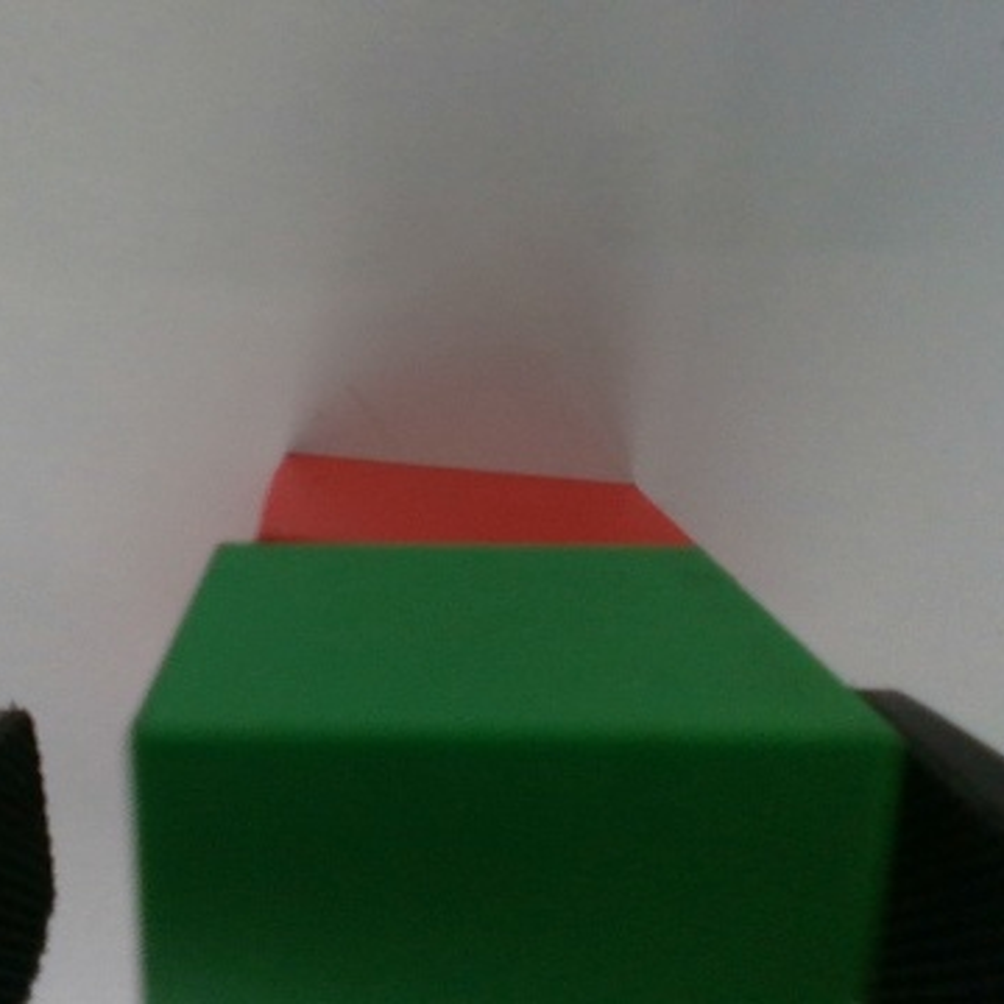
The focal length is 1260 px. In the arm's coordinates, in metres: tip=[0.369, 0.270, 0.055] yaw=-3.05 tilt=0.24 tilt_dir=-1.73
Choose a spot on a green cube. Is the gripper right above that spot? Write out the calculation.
Green cube: pixel (511, 754)
Spot straight below the gripper: (444, 848)
Error right in the picture: about 0.002 m
Error up in the picture: about 0.018 m
Picture right, in the arm's axes = (cos(yaw), sin(yaw)) = (cos(-3.05), sin(-3.05)) = (-0.996, -0.091)
Picture up, in the arm's axes = (-sin(yaw), cos(yaw)) = (0.091, -0.996)
Move = error right * picture right + error up * picture up = 0.002 * (-0.996, -0.091) + 0.018 * (0.091, -0.996) = (0.000, -0.018) m
Goal = tip + move = (0.369, 0.270) + (0.000, -0.018) = (0.369, 0.252) m
Distance to move = sqrt(0.000^2 + (-0.018)^2) = 0.018 m
Lined up (within 0.02 m)? 0.018 < 0.02, so yes
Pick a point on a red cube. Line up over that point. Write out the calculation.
Red cube: pixel (453, 503)
Spot straight below the gripper: (444, 848)
Error right in the picture: about 0.006 m
Error up in the picture: about 0.028 m
Picture right, in the arm's axes = (cos(yaw), sin(yaw)) = (cos(-3.05), sin(-3.05)) = (-0.996, -0.091)
Picture up, in the arm's axes = (-sin(yaw), cos(yaw)) = (0.091, -0.996)
Move = error right * picture right + error up * picture up = 0.006 * (-0.996, -0.091) + 0.028 * (0.091, -0.996) = (-0.003, -0.028) m
Goal = tip + move = (0.369, 0.270) + (-0.003, -0.028) = (0.366, 0.242) m
Distance to move = sqrt((-0.003)^2 + (-0.028)^2) = 0.028 m
Lined up already (within 0.02 m)? 0.028 >= 0.02, so no
